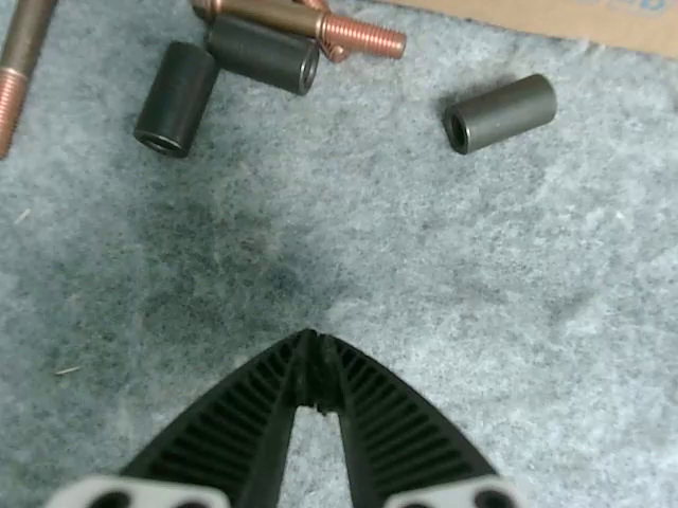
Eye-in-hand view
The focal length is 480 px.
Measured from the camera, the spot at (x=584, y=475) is 5.9 inches away.
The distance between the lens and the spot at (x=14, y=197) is 6.2 inches.
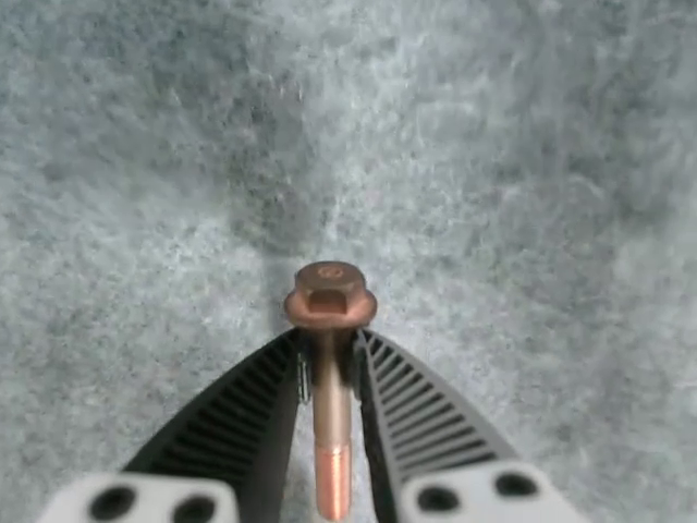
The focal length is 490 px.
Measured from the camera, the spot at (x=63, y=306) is 6.3 inches away.
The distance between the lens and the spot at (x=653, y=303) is 6.4 inches.
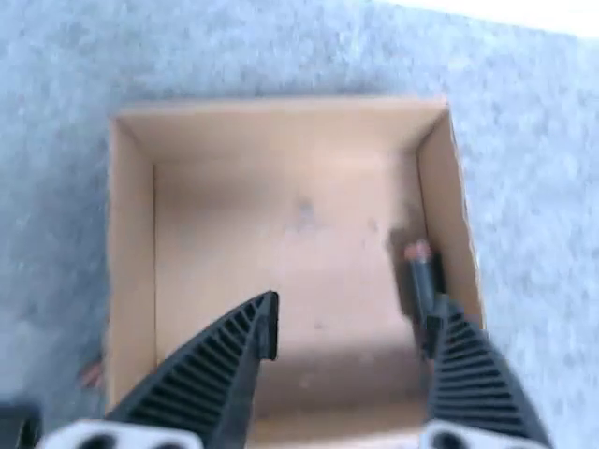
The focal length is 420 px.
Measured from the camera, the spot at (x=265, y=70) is 10.0 inches away.
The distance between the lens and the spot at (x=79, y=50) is 10.0 inches.
